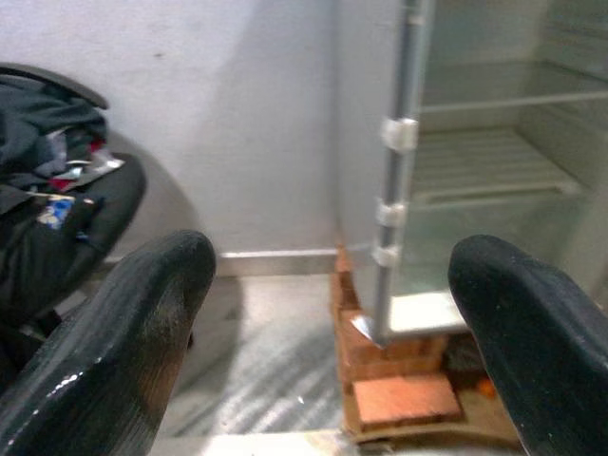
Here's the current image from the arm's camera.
### Please identify which of the spot at pixel (542, 429) and the spot at pixel (173, 63) is nearest the camera.
the spot at pixel (542, 429)

### Work out how far the spot at pixel (565, 178) is from the camera's viewpoint.
around 699 millimeters

### Which has more distance from the camera: the spot at pixel (244, 377) or the spot at pixel (377, 345)?
the spot at pixel (244, 377)

### how far away is the spot at pixel (169, 69) from the camera in this shot
around 885 millimeters

